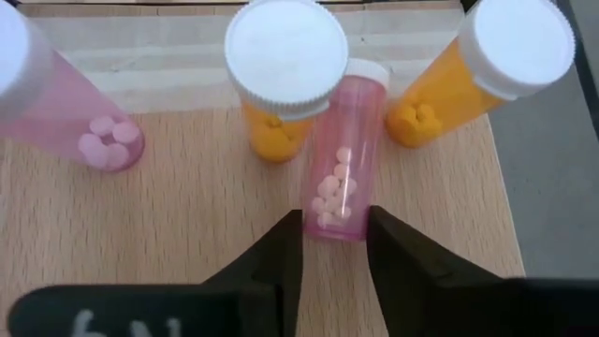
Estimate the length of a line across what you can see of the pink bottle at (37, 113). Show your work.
Actual size ≈ 2.1 cm
Endpoints: (13, 138), (77, 72)
Size in the image = √((77 − 13)² + (138 − 72)²) = 92 px
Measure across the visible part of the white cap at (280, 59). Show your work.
Actual size ≈ 2.3 cm
Endpoints: (226, 59), (346, 59)
Size in the image = 346 − 226 = 120 px
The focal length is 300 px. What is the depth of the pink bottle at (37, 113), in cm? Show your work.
Distance from the camera = focal length × actual size ÷ size in the image = 300 × 2.1 ÷ 92 = 6.8 cm
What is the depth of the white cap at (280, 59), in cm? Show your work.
Distance from the camera = focal length × actual size ÷ size in the image = 300 × 2.3 ÷ 120 = 5.8 cm
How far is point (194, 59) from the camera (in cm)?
11.8
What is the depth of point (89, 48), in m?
0.114
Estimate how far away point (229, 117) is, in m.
0.115
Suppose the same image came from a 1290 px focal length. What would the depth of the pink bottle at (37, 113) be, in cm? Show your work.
Distance from the camera = focal length × actual size ÷ size in the image = 1290 × 2.1 ÷ 92 = 29.4 cm
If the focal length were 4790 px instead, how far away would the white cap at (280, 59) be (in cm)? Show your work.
Distance from the camera = focal length × actual size ÷ size in the image = 4790 × 2.3 ÷ 120 = 91.8 cm
